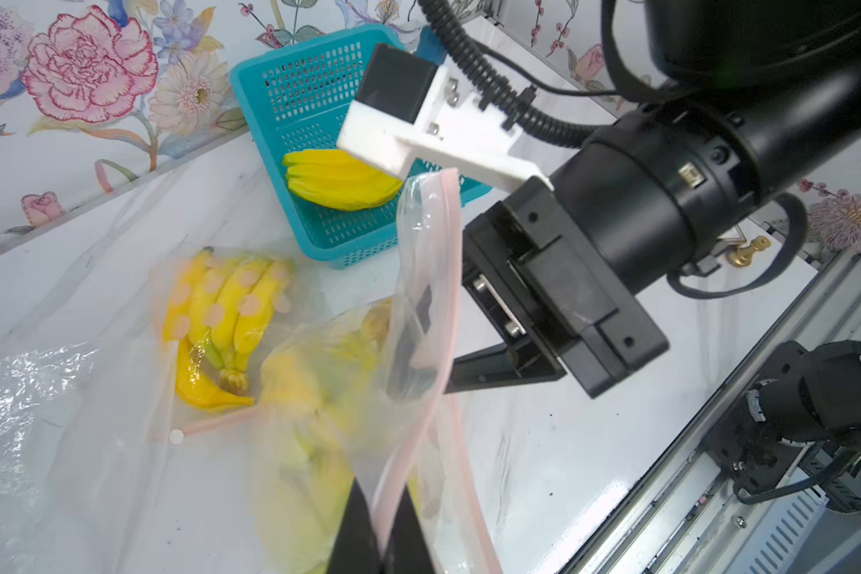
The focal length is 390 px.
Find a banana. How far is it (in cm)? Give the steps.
Position in the image: (177, 323)
Edge pixels: (171, 340), (197, 255)
Apparent size = sqrt((197 - 171)**2 + (340 - 255)**2) = 89 px
True size ~ 9.8 cm
Distance from the camera = focal length * true size / apparent size = 390 * 9.8 / 89 = 42.9 cm
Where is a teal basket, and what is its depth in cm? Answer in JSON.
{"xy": [295, 87], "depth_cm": 62.0}
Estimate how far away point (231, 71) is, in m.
0.557
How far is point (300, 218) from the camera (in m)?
0.456
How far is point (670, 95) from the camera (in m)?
0.139
